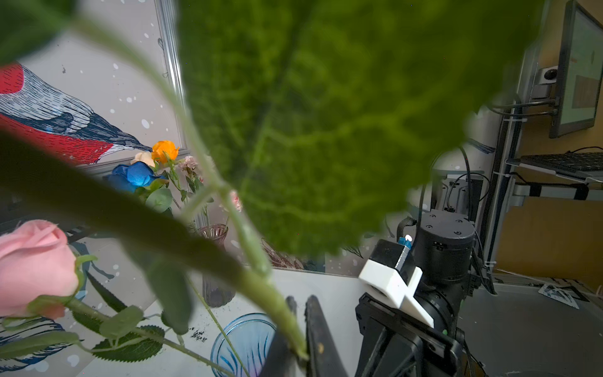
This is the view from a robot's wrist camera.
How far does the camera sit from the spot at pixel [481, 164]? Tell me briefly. From the lens, the spot at pixel [481, 164] is about 62.4 cm away.
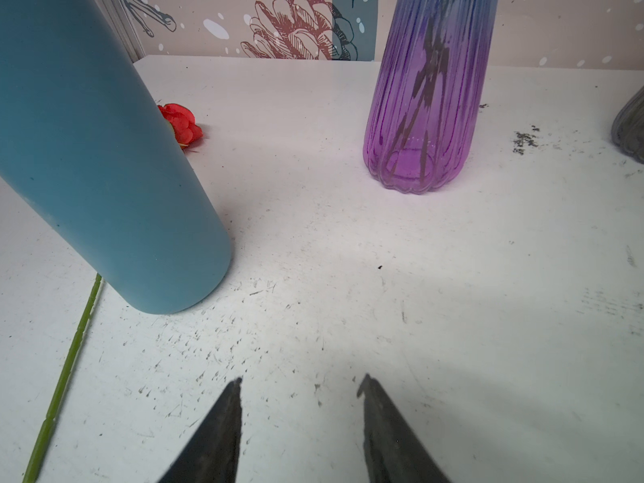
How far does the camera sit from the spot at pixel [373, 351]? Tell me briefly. From the lens, the spot at pixel [373, 351] is about 19.9 cm away.
